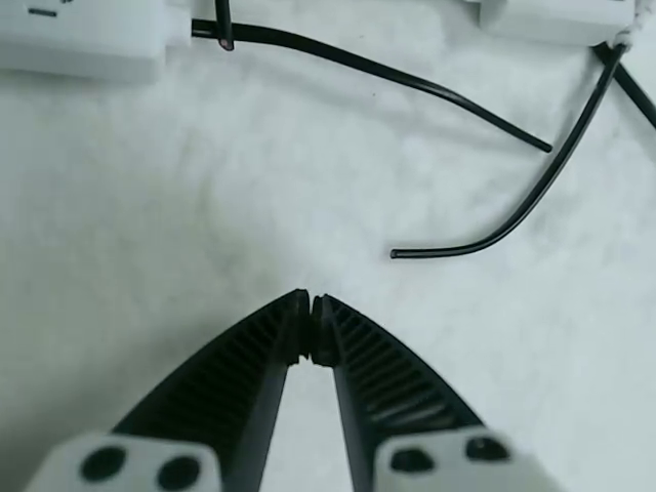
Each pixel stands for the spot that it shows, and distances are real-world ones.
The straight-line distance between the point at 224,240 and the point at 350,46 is 8.1 centimetres.
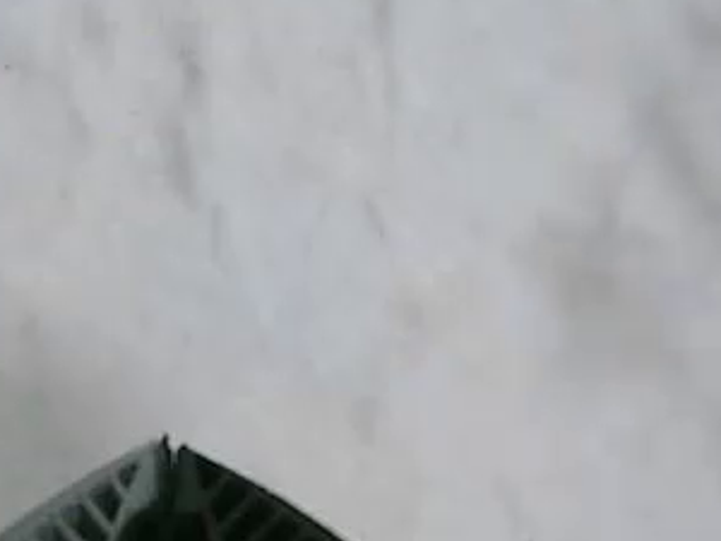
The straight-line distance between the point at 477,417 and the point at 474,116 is 3.9 centimetres.
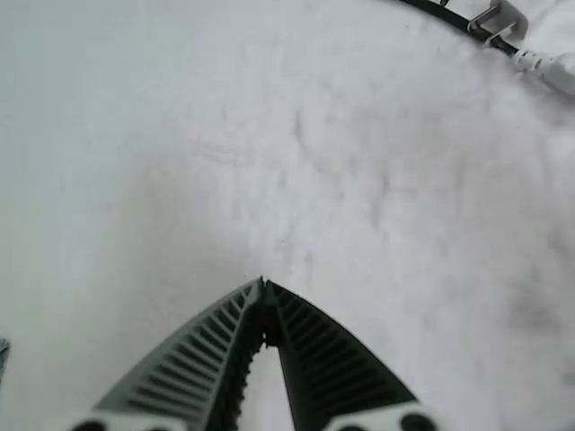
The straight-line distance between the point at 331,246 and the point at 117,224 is 10.1 centimetres.
